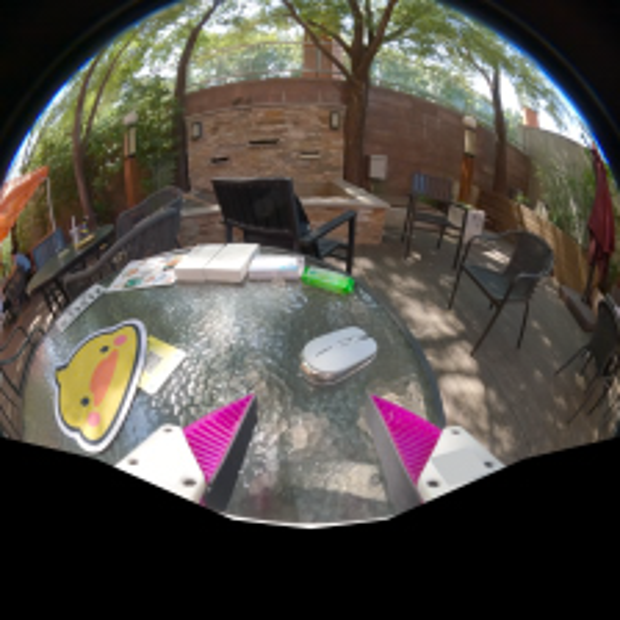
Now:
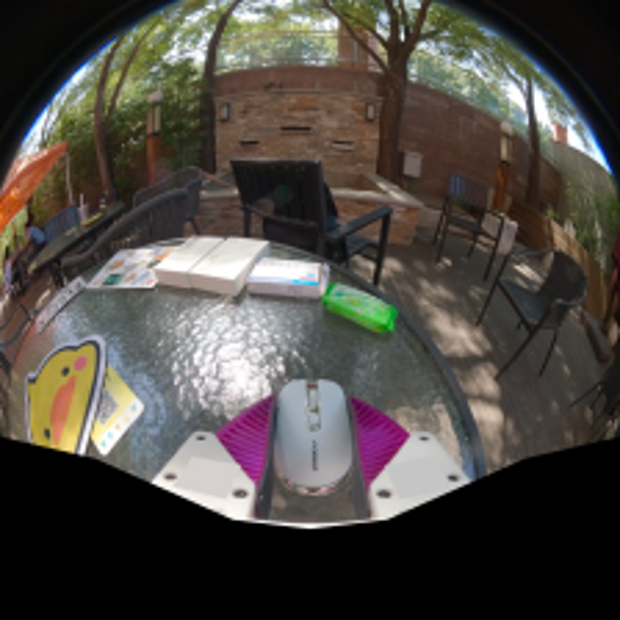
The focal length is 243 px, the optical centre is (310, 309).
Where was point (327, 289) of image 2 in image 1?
[304, 271]
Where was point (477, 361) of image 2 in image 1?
[452, 340]
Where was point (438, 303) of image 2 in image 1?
[410, 293]
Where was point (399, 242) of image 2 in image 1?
[369, 242]
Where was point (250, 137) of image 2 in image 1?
[221, 153]
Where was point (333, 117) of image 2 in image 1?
[299, 128]
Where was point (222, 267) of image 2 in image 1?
[229, 262]
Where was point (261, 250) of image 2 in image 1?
[254, 250]
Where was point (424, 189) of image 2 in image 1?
[390, 190]
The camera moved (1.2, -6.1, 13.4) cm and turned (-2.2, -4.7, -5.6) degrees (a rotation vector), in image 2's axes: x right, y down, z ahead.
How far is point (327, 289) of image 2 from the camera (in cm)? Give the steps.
In image 1: (304, 271)
Lens distortion: small
Corrected for the turn = (304, 271) rotated by (2.2, 4.7, 5.6) degrees = (328, 262)
Parallax in y = 262 - 289 = -27 px
Pixels from centre = 262 - 309 = -47 px
Depth = (focal length * move down - pixels from centre * move ahead) / parallax = (243 * (-6.1) - (-47) * 13.4) / (-27) = (-1482.3 - (-629.8)) / (-27) = -852.5 / (-27) = 31.6 cm
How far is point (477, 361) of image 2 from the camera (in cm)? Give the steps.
In image 1: (452, 340)
Lens distortion: too large to triangulate
Depth by eye: about 113.7 cm
